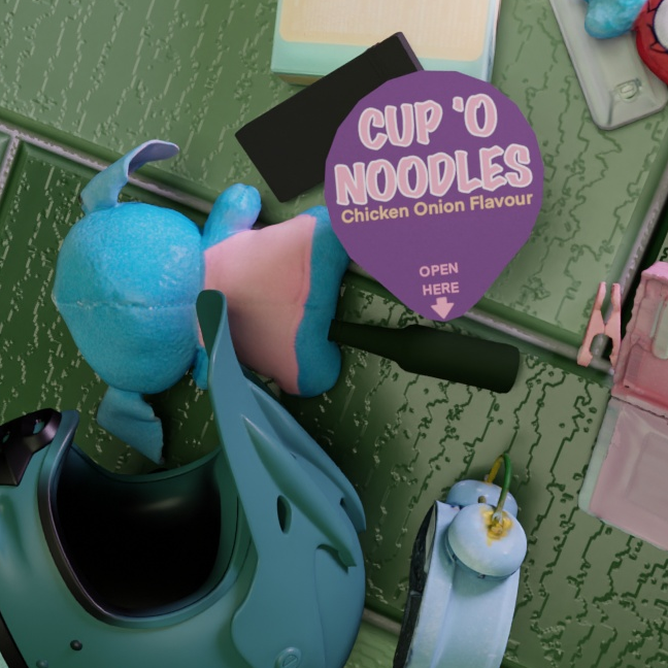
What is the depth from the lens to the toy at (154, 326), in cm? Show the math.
Edges: (158, 140), (158, 463)
Physical size across the view ≈ 21.4 cm
Size in pixels = 463 − 140 = 323 px
Focal length ≈ 950 px
Distance = focal length × physical size ÷ size in pixels = 950 × 21.4 ÷ 323 = 62.9 cm
